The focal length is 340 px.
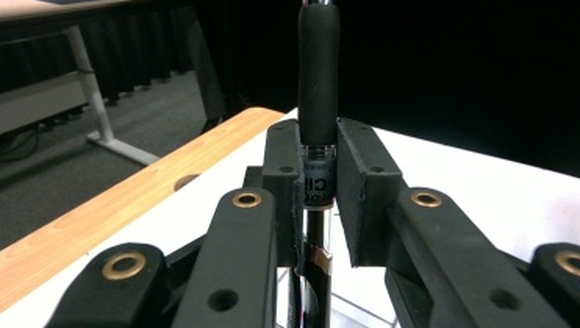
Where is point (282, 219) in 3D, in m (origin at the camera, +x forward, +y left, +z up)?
(0.083, 0.002, -0.014)

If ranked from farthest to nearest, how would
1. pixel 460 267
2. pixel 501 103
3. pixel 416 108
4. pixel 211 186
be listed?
pixel 416 108
pixel 501 103
pixel 211 186
pixel 460 267

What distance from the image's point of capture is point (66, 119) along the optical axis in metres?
1.917

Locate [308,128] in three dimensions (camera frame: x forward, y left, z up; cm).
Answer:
(10.9, -0.6, 1.1)

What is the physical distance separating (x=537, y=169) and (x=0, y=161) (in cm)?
205.3

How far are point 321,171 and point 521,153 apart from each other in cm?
71.6

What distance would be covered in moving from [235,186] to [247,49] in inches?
36.98

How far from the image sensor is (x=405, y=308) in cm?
7.4

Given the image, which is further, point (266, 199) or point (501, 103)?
point (501, 103)

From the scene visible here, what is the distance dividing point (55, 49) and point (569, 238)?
6.876ft

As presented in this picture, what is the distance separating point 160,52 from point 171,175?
211.2 centimetres

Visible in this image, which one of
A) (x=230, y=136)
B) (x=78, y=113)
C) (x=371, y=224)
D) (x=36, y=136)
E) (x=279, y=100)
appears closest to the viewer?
(x=371, y=224)

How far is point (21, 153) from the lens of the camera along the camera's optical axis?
5.430 ft

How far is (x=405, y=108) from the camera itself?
0.787 meters

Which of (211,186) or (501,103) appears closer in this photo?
(211,186)

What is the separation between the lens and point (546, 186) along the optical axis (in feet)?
1.362

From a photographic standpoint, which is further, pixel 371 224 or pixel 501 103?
pixel 501 103

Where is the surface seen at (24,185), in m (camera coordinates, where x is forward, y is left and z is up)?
(1.452, 1.137, -0.090)

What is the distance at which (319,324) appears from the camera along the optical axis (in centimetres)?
10.5

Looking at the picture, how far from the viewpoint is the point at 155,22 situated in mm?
2204

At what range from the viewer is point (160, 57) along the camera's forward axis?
90.95 inches

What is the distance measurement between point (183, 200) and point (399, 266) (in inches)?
13.52

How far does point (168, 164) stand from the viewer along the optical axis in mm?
484
